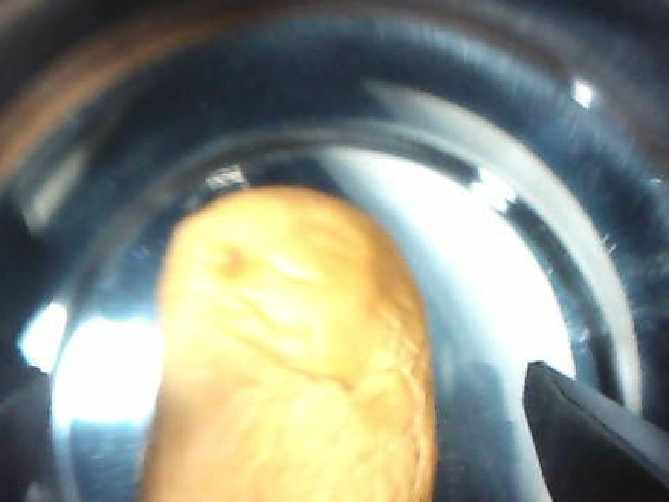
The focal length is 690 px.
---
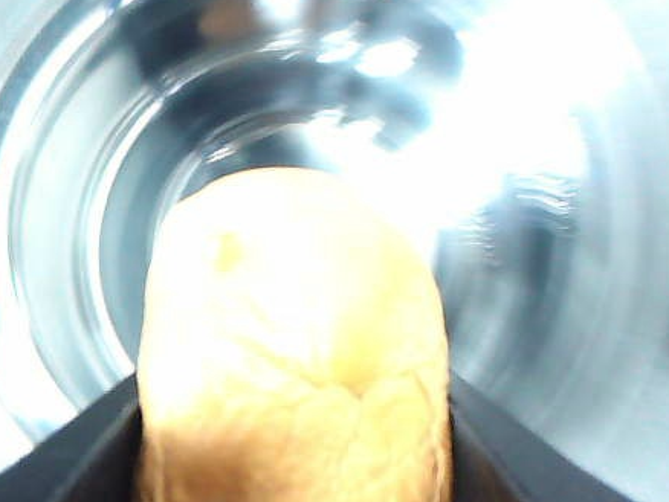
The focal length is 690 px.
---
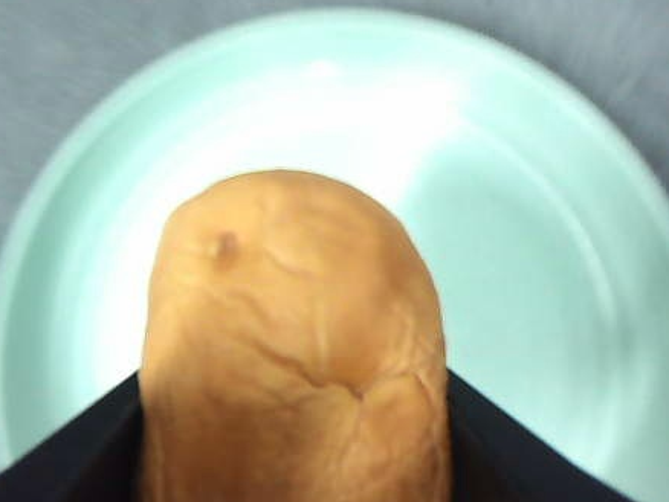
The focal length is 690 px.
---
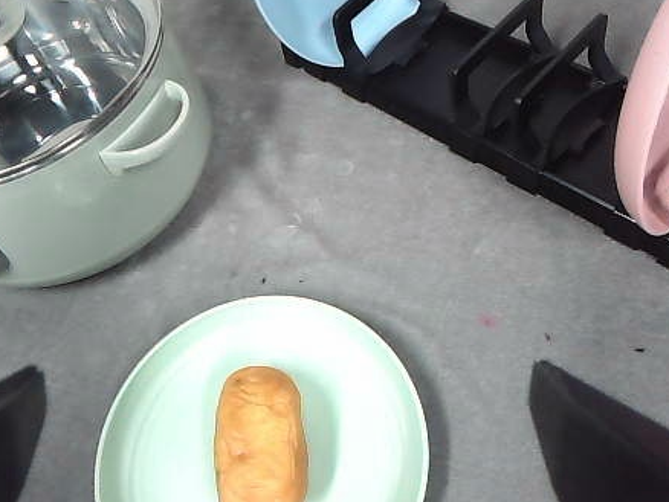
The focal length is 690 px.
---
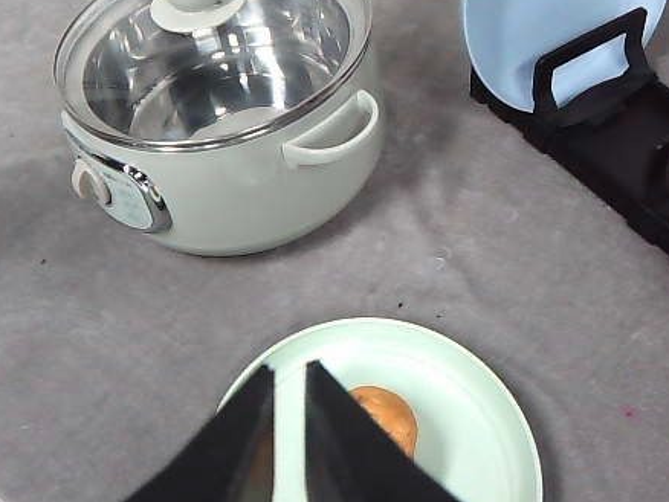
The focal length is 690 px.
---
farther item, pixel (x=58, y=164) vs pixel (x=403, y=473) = pixel (x=58, y=164)
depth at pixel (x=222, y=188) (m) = 0.459
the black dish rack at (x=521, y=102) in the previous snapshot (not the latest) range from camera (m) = 0.466
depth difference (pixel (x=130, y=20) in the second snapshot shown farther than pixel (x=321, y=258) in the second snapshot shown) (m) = 0.193
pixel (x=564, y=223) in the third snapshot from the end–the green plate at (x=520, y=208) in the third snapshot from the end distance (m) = 0.013
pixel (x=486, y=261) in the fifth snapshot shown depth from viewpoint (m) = 0.522
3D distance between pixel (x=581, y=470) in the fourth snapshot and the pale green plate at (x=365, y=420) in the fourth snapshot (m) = 0.337
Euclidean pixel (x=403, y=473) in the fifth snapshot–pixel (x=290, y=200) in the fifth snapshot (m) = 0.405
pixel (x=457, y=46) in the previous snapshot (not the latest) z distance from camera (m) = 0.593
